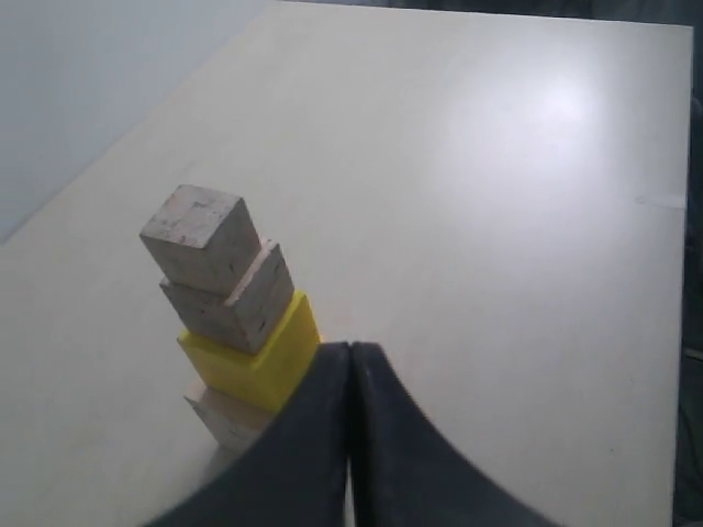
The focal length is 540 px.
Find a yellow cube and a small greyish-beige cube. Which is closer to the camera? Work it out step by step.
Yellow cube: pixel (261, 379), depth ≈ 31.9 cm
Small greyish-beige cube: pixel (201, 238), depth ≈ 26.0 cm
Comparison: 26.0 < 31.9
Answer: small greyish-beige cube
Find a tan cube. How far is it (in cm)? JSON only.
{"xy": [235, 423], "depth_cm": 35.7}
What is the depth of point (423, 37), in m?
0.840
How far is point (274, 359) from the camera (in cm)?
32.6
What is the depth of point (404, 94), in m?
0.738
